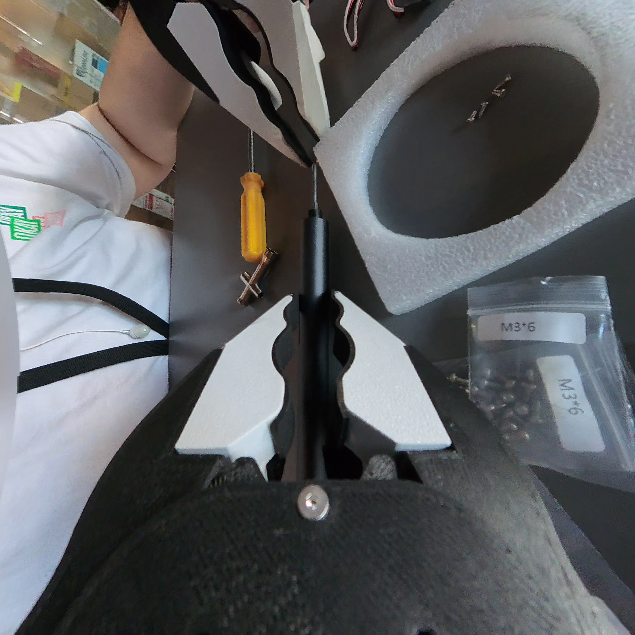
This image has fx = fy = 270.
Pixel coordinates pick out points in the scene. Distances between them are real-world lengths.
- Euclidean distance the spot at (567, 194) to the spot at (360, 466): 14 cm
- the spot at (115, 347) camera distance: 23 cm
- more remote of the spot at (360, 466) and the spot at (327, 64): the spot at (327, 64)
- true distance the spot at (371, 425) to the spot at (115, 347): 25 cm
- camera-nearest of the spot at (567, 194) and the spot at (371, 425): the spot at (371, 425)
- distance from camera to the spot at (323, 370): 14 cm
- estimated depth of the spot at (133, 467): 6 cm
- line length the spot at (327, 64) to the spot at (323, 370): 21 cm
